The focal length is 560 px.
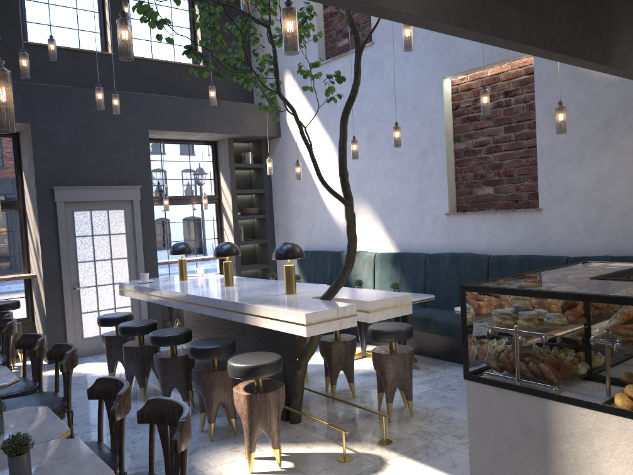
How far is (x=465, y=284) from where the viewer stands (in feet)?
8.52

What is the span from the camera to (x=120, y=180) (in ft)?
24.8

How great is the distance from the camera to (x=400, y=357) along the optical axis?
440 centimetres

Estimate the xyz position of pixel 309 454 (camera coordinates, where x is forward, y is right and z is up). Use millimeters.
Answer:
(3881, -50, -1519)

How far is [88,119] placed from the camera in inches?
288

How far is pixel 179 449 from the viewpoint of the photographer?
7.39ft

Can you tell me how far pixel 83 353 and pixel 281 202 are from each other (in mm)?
3837

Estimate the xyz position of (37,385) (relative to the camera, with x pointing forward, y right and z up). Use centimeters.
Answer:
(422, -211, -112)

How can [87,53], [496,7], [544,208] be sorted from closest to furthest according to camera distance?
1. [496,7]
2. [544,208]
3. [87,53]

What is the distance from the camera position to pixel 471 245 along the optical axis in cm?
638

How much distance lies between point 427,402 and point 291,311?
1.88 meters

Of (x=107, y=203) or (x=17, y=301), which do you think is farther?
(x=107, y=203)

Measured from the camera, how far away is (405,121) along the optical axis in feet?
23.1

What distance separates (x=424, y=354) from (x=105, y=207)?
454cm

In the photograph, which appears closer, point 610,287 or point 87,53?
point 610,287

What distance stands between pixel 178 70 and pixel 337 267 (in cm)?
408

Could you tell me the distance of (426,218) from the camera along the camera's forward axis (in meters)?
6.89

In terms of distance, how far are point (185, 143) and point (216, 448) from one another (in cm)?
592

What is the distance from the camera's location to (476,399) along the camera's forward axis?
2581 mm

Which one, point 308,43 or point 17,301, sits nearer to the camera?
point 17,301

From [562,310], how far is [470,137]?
457 cm

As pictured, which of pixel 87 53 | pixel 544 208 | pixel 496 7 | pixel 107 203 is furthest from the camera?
pixel 87 53

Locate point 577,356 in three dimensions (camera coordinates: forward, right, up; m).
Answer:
(2.19, 1.03, -0.47)
